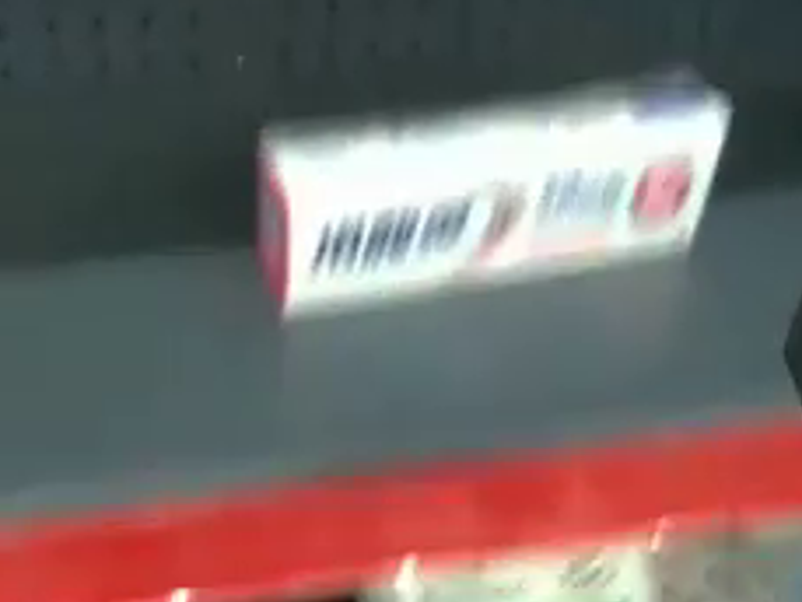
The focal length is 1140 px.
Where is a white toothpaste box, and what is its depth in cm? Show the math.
Position in the image: (422, 204)
Edges: (484, 105), (506, 279)
Size in the image = √((506 − 484)² + (279 − 105)²) = 175 px
Real size ≈ 7.2 cm
Depth = focal length × real size ÷ size in the image = 1140 × 7.2 ÷ 175 = 46.9 cm
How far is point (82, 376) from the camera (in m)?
0.436
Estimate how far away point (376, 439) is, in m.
0.406
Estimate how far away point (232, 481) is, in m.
0.392
